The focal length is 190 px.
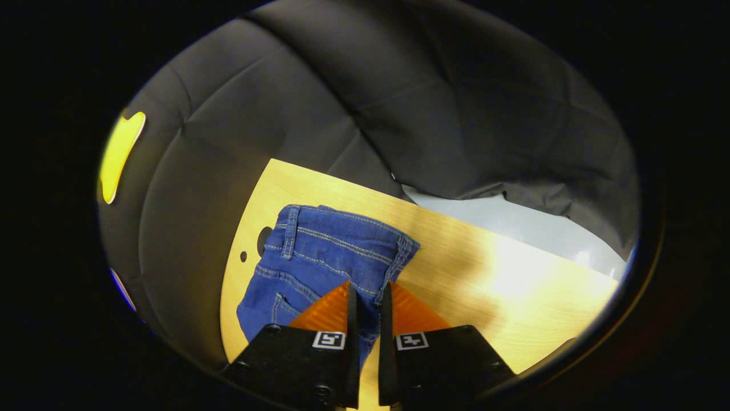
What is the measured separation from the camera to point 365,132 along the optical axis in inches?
20.07

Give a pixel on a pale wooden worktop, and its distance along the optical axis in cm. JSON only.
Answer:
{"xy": [473, 268], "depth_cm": 12.1}

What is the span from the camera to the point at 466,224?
136 mm

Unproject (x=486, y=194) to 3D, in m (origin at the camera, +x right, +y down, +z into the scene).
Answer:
(0.544, -0.081, 0.698)

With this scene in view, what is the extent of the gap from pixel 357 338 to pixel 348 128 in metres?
0.534

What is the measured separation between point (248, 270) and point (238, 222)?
14.0 centimetres

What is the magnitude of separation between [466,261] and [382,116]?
43.3 centimetres

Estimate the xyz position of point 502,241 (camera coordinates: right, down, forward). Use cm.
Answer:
(11.1, 2.9, 11.7)

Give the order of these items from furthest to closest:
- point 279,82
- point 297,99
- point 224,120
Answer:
point 297,99, point 279,82, point 224,120

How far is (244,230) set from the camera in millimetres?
319

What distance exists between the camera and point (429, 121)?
399 millimetres

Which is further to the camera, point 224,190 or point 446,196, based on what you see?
point 446,196

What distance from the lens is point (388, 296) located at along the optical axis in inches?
4.31

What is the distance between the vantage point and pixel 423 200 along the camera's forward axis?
2.915ft

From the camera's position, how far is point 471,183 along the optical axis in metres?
0.633

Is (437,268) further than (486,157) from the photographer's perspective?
No

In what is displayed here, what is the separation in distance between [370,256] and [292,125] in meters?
0.383

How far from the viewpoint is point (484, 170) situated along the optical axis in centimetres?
54.3
